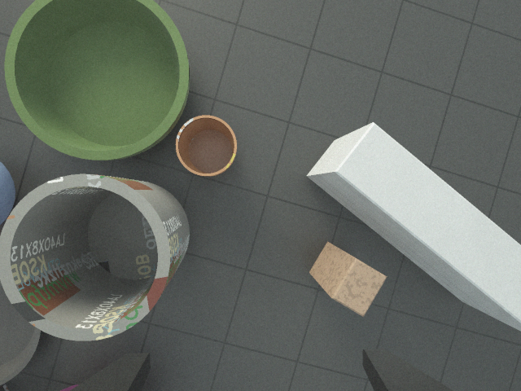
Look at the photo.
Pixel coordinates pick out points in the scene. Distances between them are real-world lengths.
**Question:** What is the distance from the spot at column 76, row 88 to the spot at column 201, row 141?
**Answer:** 7 cm

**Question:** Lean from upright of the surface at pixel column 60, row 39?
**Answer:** 21 deg

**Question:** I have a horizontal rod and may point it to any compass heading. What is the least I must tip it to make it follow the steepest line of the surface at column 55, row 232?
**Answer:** 89 deg

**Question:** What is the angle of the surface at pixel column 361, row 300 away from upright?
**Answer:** 90 deg

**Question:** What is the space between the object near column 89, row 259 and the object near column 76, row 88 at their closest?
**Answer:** 1 cm

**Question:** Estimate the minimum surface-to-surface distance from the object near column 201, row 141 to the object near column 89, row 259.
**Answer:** 2 cm

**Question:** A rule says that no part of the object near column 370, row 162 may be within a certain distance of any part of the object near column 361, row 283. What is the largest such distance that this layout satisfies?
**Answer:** 2 cm

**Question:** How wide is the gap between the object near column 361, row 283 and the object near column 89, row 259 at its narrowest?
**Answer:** 7 cm

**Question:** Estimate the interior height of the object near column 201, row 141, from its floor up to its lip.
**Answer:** 3 cm

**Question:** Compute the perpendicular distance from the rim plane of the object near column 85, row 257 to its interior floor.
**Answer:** 7 cm

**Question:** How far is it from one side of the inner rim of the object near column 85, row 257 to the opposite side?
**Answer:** 6 cm

